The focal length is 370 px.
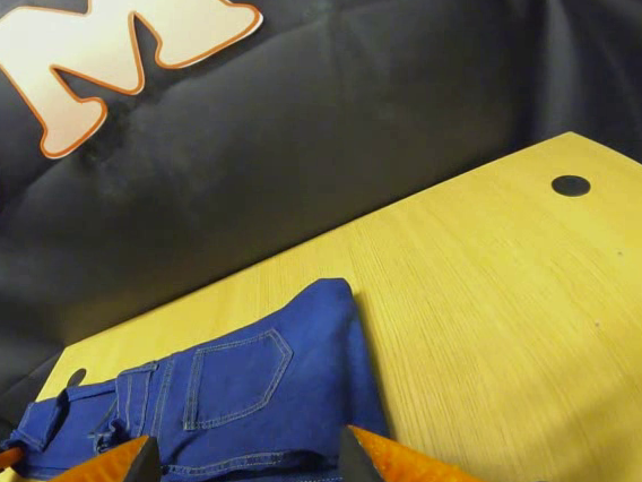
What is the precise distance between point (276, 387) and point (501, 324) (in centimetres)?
22.0

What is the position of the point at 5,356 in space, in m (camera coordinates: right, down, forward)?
(-0.716, 0.286, 0.555)

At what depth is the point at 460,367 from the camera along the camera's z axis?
28.5 centimetres

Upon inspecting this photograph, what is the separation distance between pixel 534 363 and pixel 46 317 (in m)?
0.794

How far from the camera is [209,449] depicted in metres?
0.265

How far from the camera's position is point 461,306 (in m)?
0.344

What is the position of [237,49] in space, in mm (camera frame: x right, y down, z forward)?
(-94, -296, 417)

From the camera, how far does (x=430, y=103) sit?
48.9cm

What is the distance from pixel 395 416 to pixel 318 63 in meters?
0.475

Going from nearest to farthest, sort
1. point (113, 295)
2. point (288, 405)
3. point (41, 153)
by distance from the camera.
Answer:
point (288, 405) → point (41, 153) → point (113, 295)

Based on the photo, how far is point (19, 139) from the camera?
39.0cm

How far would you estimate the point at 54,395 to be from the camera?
0.515m

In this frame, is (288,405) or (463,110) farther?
(463,110)

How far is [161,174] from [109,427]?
0.390 meters

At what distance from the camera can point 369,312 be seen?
0.394m

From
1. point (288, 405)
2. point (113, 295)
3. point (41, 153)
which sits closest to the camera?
point (288, 405)

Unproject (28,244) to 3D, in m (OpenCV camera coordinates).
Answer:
(-0.496, -0.009, 0.477)

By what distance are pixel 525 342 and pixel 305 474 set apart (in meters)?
0.227

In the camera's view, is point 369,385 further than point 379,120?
No

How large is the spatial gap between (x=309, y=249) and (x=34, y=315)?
0.570 meters

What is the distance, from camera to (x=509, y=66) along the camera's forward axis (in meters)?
0.475

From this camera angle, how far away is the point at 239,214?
0.537 metres
